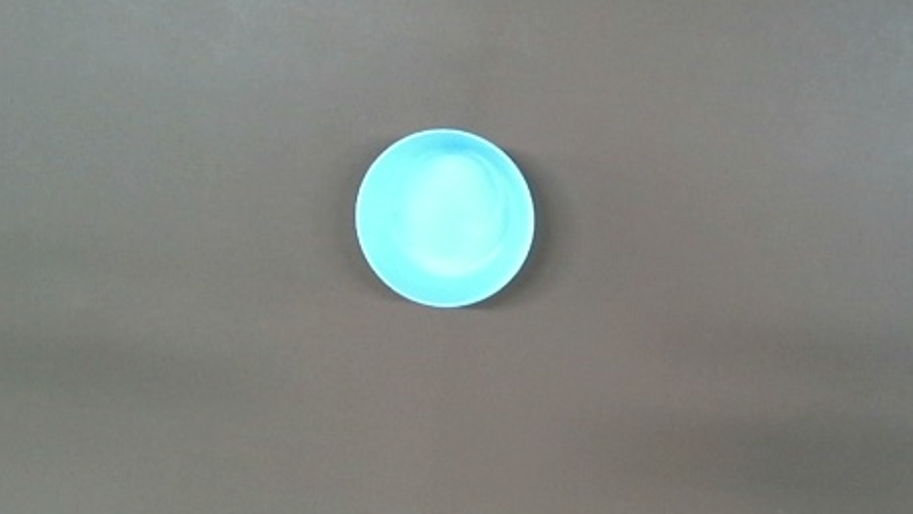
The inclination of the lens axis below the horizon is 79 degrees.
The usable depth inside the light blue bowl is 0.027 m.
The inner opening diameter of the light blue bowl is 0.112 m.
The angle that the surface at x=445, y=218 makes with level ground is 2 degrees.
